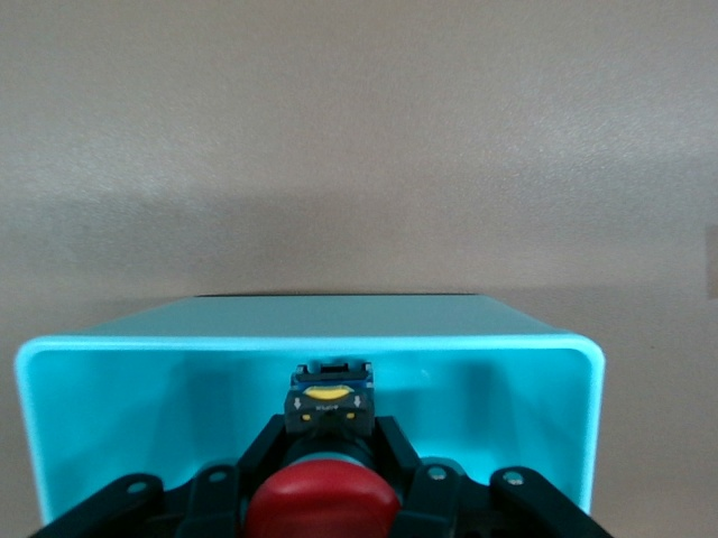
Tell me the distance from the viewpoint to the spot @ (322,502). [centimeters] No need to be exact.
10 cm

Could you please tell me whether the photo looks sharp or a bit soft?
The photo looks a bit soft and slightly grainy.

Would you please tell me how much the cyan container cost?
I can't tell from the photo

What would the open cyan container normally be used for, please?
Holding or storing things

